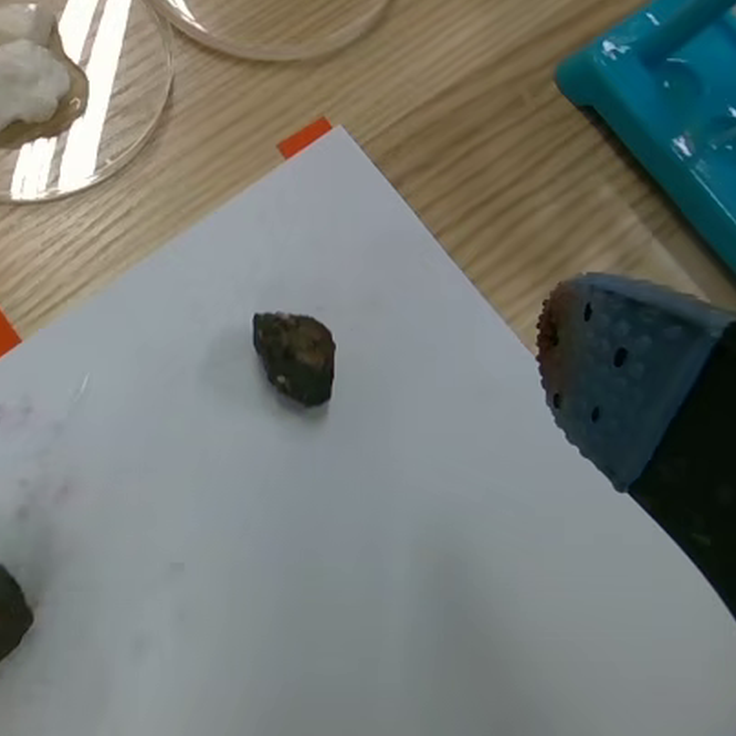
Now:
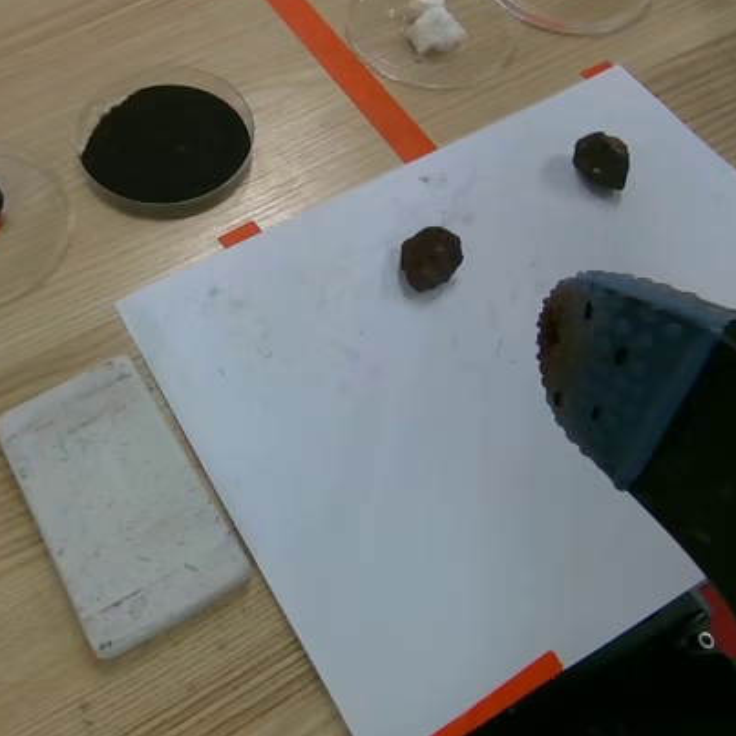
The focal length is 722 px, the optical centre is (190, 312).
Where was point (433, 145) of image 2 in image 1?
[13, 333]
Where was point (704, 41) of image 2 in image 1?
[475, 62]
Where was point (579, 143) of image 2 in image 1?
[257, 325]
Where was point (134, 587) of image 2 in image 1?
out of view
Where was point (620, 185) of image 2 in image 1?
[321, 398]
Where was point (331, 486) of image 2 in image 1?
out of view
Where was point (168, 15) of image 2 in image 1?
out of view
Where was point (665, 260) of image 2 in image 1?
[392, 528]
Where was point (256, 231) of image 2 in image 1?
out of view
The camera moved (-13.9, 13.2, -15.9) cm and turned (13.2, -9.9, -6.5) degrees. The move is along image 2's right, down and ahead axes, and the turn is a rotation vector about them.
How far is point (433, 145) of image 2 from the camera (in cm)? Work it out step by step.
Same point in image 1: (13, 333)
Lens distortion: small
With the camera's turn undone = (13, 333) rotated by (-13.2, 9.9, 6.5) degrees = (127, 487)
Parallax in y = 487 - 145 = 342 px
Pixels from centre = 487 - 312 = 175 px
Depth = (focal length · move down - pixels from centre · move ahead) / parallax = (722 · 13.2 - 175 · (-15.9)) / 342 = (9530.4 - (-2782.5)) / 342 = 12312.9 / 342 = 36.0 cm
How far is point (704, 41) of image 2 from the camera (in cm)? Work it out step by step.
Same point in image 1: (475, 62)
Lens distortion: small
With the camera's turn undone = (475, 62) rotated by (-13.2, 9.9, 6.5) degrees = (632, 265)
Parallax in y = 265 - 41 = 224 px
Pixels from centre = 265 - 312 = -47 px
Depth = (focal length · move down - pixels from centre · move ahead) / parallax = (722 · 13.2 - (-47) · (-15.9)) / 224 = (9530.4 - 747.3) / 224 = 8783.1 / 224 = 39.2 cm
